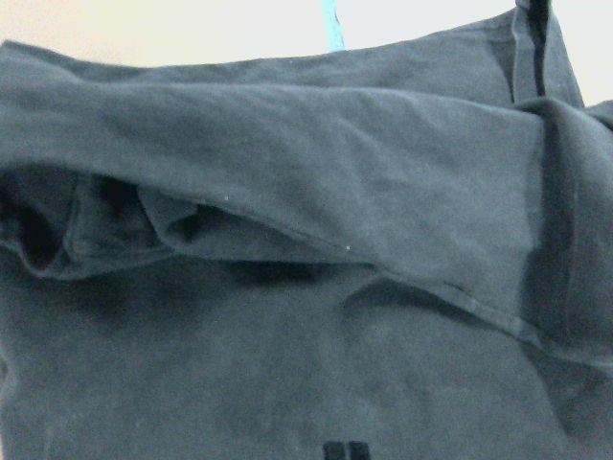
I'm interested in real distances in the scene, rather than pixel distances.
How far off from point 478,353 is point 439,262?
54 millimetres

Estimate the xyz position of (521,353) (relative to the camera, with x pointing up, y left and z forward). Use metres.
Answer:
(-0.060, -0.103, 0.214)

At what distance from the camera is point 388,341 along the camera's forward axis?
20.3 cm

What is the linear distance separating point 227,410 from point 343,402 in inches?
1.94

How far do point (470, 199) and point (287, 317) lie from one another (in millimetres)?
98

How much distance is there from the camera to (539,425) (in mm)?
206

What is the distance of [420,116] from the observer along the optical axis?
192 mm

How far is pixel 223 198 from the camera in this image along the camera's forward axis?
0.162 m

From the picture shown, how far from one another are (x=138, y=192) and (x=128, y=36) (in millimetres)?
125

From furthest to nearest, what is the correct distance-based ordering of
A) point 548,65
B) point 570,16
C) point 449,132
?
1. point 570,16
2. point 548,65
3. point 449,132

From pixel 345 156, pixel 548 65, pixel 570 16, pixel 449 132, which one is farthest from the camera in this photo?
pixel 570 16

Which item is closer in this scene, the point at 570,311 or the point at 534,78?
the point at 570,311

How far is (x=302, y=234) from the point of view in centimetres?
16.9

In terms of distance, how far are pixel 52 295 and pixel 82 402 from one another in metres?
0.046

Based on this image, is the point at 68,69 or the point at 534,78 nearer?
the point at 68,69

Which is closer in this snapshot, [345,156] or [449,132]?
[345,156]

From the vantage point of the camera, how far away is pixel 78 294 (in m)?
0.191

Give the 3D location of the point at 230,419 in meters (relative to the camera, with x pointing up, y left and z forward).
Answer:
(-0.079, 0.032, 0.183)

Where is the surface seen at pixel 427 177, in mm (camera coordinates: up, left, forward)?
(22, -52, 192)

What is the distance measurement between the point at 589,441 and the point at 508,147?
143 millimetres

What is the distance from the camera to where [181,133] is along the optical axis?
0.161 m

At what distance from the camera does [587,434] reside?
0.207 meters

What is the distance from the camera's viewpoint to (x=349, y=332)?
7.95 inches
